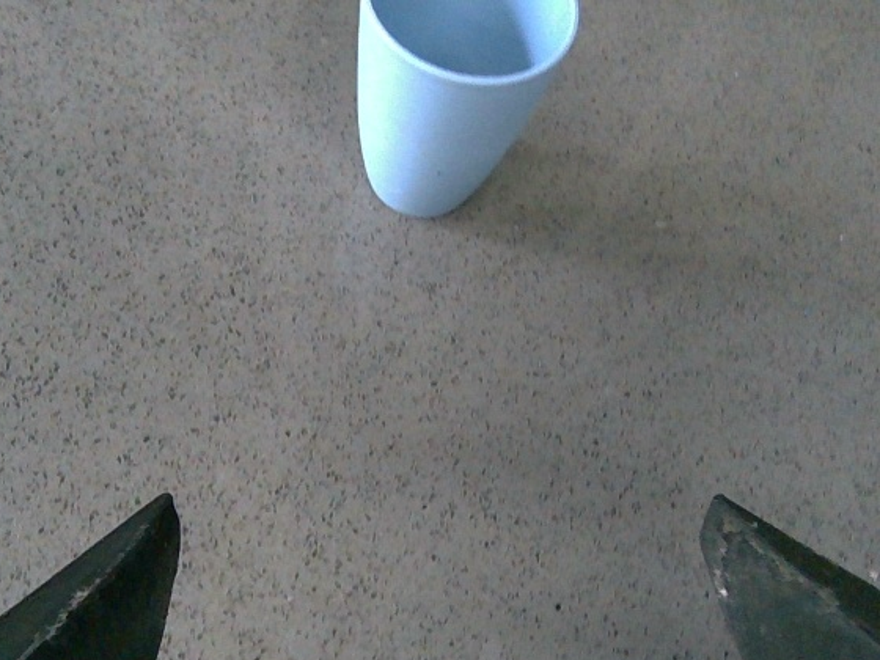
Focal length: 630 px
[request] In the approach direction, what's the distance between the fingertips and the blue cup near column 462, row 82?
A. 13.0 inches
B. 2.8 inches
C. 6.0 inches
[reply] C.
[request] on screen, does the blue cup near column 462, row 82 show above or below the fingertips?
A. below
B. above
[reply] B.
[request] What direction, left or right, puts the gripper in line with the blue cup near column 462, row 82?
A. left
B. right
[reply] B.
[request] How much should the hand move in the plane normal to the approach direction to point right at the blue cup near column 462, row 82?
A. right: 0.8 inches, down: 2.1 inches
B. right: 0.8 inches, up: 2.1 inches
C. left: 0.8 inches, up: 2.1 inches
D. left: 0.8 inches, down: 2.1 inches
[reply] B.
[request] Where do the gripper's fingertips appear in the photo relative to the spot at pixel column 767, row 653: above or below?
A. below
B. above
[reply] B.
